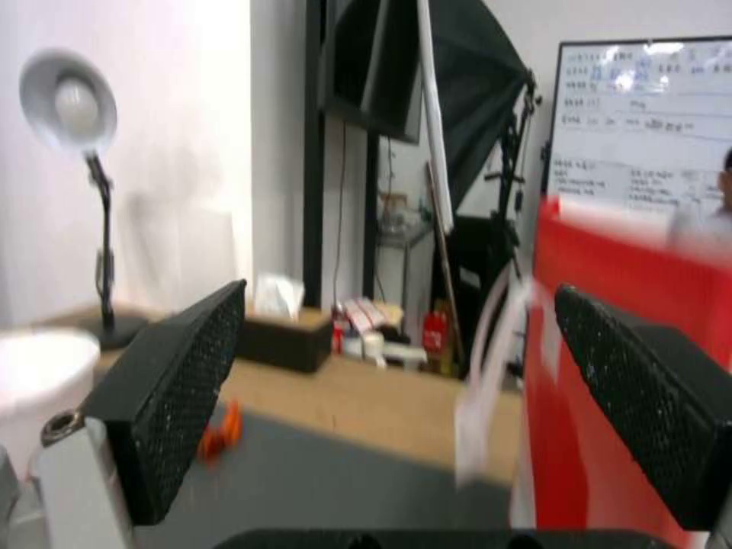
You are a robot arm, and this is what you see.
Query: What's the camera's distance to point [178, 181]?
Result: 86.3 centimetres.
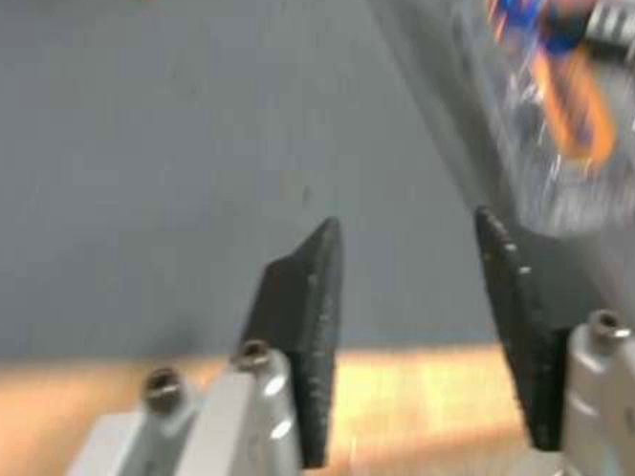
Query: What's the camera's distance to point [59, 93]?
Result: 18.3 centimetres.
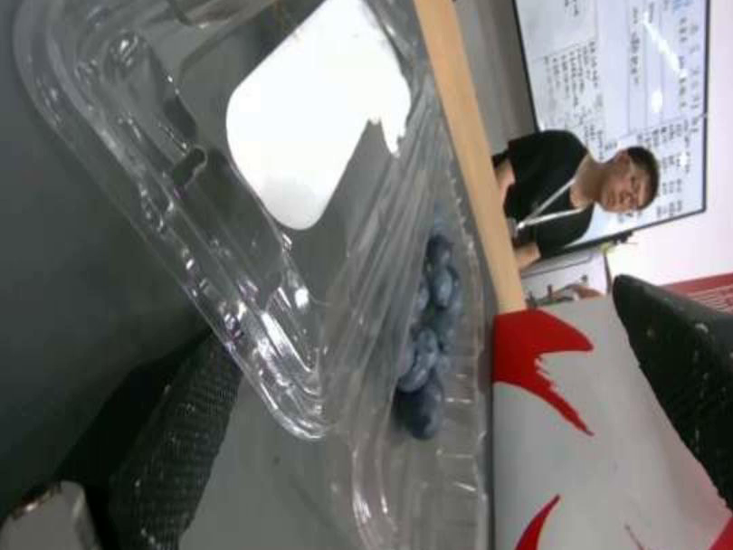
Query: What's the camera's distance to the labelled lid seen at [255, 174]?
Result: 14.3 centimetres.
